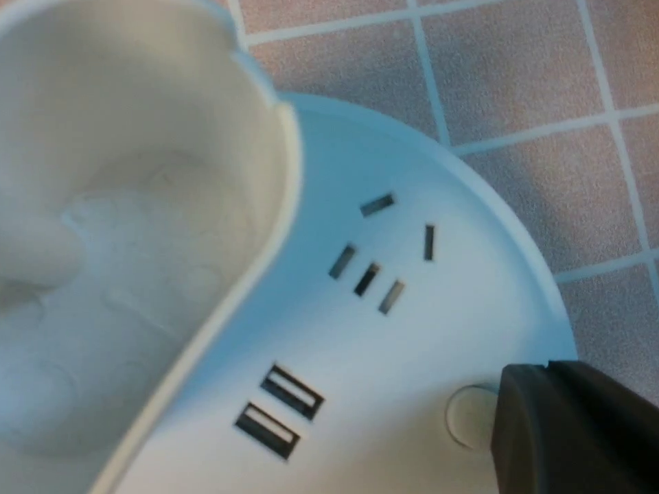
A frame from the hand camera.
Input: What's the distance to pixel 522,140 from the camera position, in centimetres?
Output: 15.5 cm
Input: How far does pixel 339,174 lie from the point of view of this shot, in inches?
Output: 4.7 in
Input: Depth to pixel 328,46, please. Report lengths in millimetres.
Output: 149 mm
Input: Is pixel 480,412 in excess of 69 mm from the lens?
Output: yes
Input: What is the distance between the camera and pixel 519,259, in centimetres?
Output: 12.3 cm
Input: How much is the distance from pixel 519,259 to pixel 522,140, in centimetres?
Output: 4.5 cm
